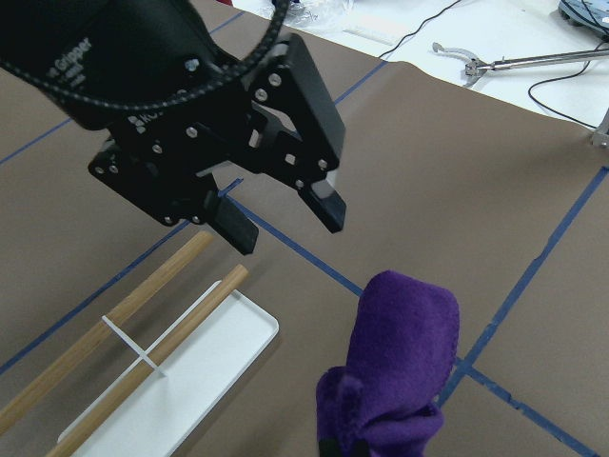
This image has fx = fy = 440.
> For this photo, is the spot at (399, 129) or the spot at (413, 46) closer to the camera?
The spot at (399, 129) is nearer the lens.
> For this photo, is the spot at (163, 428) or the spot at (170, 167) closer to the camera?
The spot at (170, 167) is nearer the lens.
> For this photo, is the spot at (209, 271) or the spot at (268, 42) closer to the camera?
The spot at (268, 42) is nearer the lens.
